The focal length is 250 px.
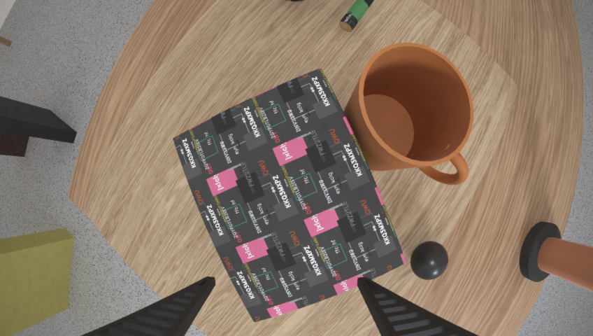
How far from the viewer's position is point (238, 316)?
0.861 ft

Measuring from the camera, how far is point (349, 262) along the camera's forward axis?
0.17 m

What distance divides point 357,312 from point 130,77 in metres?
0.43

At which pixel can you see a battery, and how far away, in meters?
(355, 15), 0.251 meters

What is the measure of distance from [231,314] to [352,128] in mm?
252

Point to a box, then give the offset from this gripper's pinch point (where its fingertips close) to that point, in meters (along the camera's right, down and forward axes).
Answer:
(289, 197), offset (0.000, -0.033, 0.064)

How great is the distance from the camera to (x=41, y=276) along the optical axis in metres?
0.75

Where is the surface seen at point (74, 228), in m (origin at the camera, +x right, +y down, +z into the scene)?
(-1.240, 0.338, 0.991)

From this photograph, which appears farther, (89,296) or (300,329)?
(89,296)

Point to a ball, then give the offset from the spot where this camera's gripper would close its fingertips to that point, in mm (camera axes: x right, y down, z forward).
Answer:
[429, 260], offset (137, 38, 106)

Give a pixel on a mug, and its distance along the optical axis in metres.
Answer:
(411,112), 0.247 metres

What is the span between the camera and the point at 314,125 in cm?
17.3

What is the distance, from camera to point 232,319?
0.26 m

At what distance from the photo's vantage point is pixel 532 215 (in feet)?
0.81

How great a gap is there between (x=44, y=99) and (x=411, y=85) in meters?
2.04

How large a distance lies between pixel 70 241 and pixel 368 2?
163.5cm

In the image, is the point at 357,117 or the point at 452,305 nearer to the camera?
the point at 357,117

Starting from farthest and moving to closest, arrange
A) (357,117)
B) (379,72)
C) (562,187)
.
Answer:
(562,187) > (379,72) > (357,117)

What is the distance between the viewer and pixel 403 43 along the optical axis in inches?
5.91

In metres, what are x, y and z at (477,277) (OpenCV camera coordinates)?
(0.237, 0.144, 0.249)

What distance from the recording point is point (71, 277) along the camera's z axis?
98.5 centimetres
